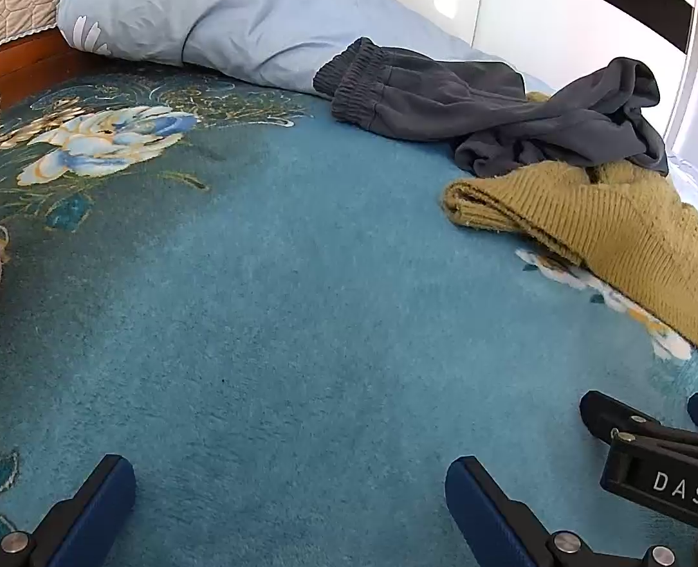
whether the surface at <122, 120> is farther from the viewer than the surface at <107, 473>
yes
whether the surface at <82, 85> is farther from the viewer than the surface at <242, 486>
yes
whether the surface at <370, 301> is farther from the viewer than the surface at <143, 499>
yes
In this picture, how far from the camera is the surface at <381, 530>? In inches, please. No need to be exact. Answer in a sentence.
I'd estimate 4 inches.
Taking depth into account, what's the distance between the surface at <381, 530> and the surface at <107, 473>? In inches, please. No need to be exact. Tell me briefly.
Close to 3 inches.
Please compute the straight-line distance between the surface at <370, 301> and the surface at <143, 499>. In inches, please. No need to be exact. Answer in a sentence.
My estimate is 5 inches.
